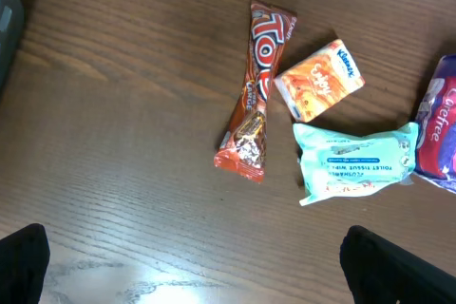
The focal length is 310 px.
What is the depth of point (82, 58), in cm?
31.7
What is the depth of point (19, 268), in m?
0.09
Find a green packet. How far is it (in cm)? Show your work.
Position in the image: (352, 164)
Endpoints: (300, 164), (414, 163)
Apparent size = √((414 - 300)² + (164 - 163)²) = 114 px
True size ≈ 10.8 cm
Depth = focal length × true size / apparent size = 310 × 10.8 / 114 = 29.4 cm
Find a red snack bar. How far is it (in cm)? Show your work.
Position in the image: (240, 155)
Endpoints: (237, 172), (277, 7)
Apparent size = √((277 - 237)² + (172 - 7)²) = 170 px
True size ≈ 17.1 cm
Depth = focal length × true size / apparent size = 310 × 17.1 / 170 = 31.2 cm
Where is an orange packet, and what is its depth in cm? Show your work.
Position in the image: (314, 85)
Endpoints: (286, 103), (352, 61)
Apparent size = √((352 - 286)² + (103 - 61)²) = 78 px
True size ≈ 7.5 cm
Depth = focal length × true size / apparent size = 310 × 7.5 / 78 = 29.8 cm
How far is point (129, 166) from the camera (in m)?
0.32
